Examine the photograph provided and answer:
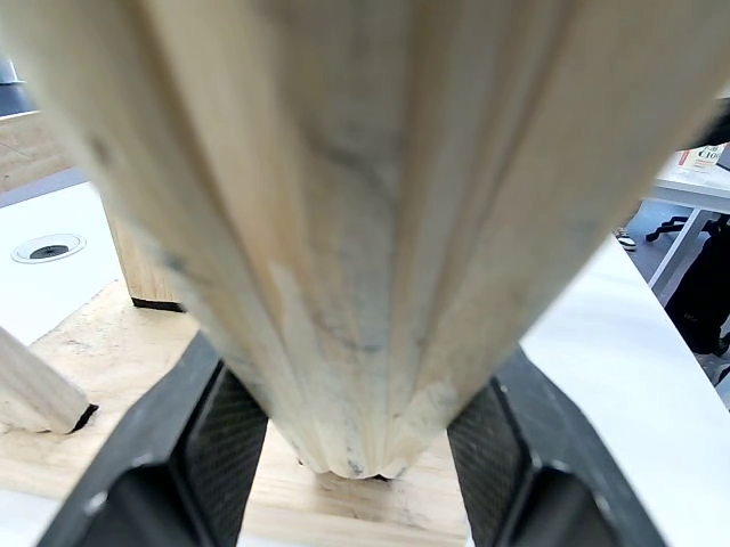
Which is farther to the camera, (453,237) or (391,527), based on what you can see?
(391,527)

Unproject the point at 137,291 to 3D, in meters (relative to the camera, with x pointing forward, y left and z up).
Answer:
(0.234, 0.154, 0.001)

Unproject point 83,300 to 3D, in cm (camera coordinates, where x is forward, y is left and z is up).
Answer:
(27.1, 22.0, -0.6)

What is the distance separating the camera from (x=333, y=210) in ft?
0.12

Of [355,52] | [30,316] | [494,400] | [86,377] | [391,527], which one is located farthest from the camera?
[30,316]

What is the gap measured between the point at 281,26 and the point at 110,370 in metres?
0.21

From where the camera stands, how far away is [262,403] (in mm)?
73

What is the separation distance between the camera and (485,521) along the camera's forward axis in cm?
6.3

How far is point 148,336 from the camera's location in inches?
8.26

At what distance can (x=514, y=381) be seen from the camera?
62mm

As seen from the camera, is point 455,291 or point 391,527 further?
point 391,527

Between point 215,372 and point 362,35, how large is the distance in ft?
0.18

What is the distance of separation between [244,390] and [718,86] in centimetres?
7.9

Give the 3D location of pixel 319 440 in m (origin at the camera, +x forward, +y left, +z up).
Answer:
(0.082, 0.011, -0.035)

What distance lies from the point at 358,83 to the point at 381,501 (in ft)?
0.43

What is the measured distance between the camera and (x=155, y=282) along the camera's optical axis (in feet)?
0.76

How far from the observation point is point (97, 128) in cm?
3.4

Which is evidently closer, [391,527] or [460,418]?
[460,418]

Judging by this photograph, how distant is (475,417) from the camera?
0.214ft

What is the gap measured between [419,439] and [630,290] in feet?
1.23

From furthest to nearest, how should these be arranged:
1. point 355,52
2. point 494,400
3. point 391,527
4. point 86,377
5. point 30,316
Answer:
point 30,316
point 86,377
point 391,527
point 494,400
point 355,52

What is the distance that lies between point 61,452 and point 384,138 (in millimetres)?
198

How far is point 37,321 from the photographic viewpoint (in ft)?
0.80
